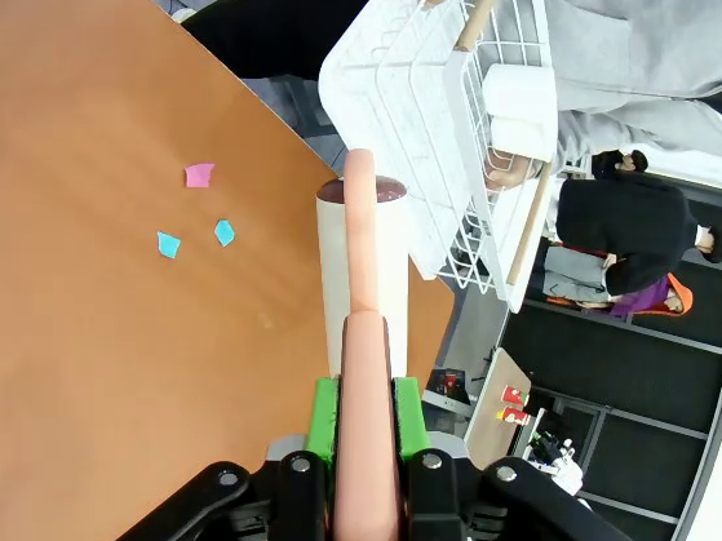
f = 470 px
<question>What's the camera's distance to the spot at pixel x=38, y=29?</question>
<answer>approximately 26.4 centimetres</answer>
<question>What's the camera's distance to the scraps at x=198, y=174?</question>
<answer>approximately 43.7 centimetres</answer>
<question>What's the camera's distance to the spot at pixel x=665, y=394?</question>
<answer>approximately 369.3 centimetres</answer>
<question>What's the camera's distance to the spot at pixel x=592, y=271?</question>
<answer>approximately 292.4 centimetres</answer>
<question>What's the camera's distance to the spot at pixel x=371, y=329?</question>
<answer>approximately 15.0 centimetres</answer>
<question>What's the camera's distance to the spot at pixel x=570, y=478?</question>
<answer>approximately 197.9 centimetres</answer>
